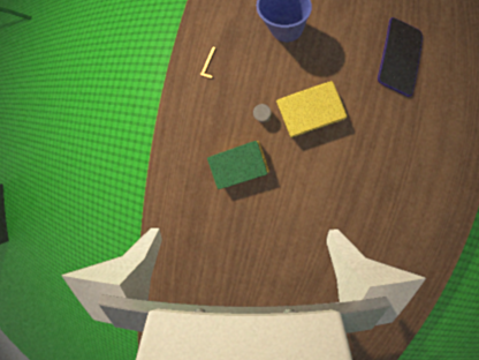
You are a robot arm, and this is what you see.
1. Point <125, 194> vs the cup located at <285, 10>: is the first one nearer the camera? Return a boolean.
False
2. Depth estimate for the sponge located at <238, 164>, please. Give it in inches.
Close to 15.7 in.
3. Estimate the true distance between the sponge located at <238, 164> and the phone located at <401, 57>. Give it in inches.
That's roughly 13.8 in.
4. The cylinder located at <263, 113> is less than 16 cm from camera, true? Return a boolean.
False
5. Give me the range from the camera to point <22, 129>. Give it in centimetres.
It's roughly 156.7 cm from the lens.
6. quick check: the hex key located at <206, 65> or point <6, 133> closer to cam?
It looks like the hex key located at <206, 65> is nearer.
